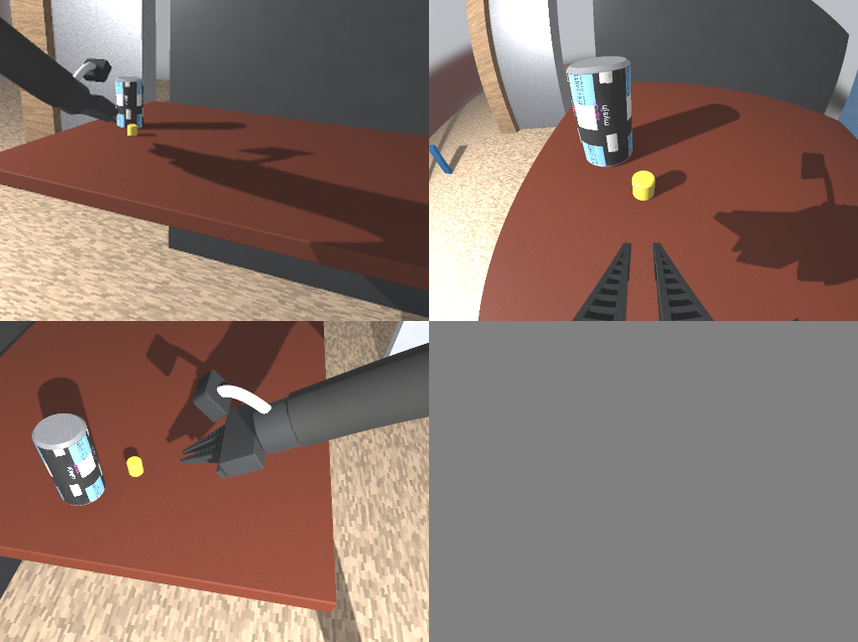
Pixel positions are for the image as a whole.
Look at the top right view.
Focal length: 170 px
the can at (603, 108) offset from gripper (L/R): Left by 3.6 cm
end effector tip to the cylinder at (643, 185) distance: 7.3 cm
the can at (603, 108) approach depth from the fingertips: 7.9 cm
Up/down to aim the fingers at the can at (603, 108) (camera frame): Up
